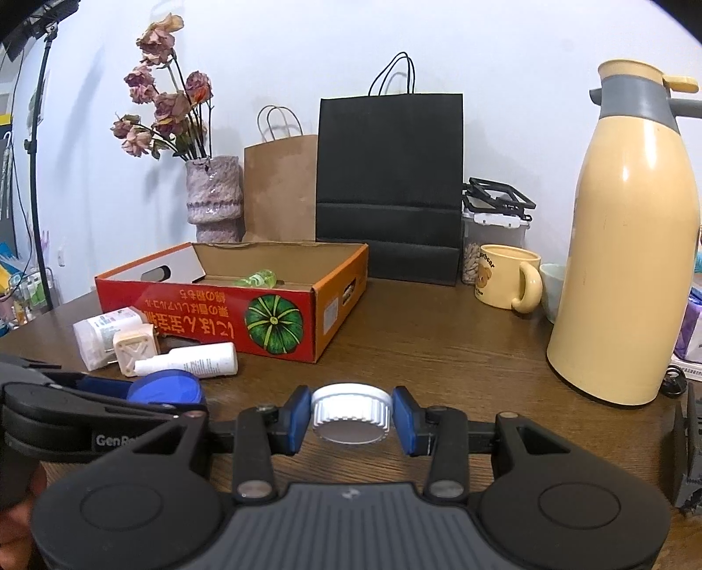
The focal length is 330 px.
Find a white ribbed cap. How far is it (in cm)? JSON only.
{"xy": [352, 414], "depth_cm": 12.5}
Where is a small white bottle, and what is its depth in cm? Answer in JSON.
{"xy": [205, 361], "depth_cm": 25.8}
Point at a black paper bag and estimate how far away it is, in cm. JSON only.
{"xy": [388, 153], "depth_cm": 49.2}
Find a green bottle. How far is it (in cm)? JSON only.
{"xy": [264, 278], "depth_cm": 46.6}
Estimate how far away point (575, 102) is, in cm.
41.9
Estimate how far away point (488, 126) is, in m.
0.508
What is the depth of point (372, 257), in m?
0.560
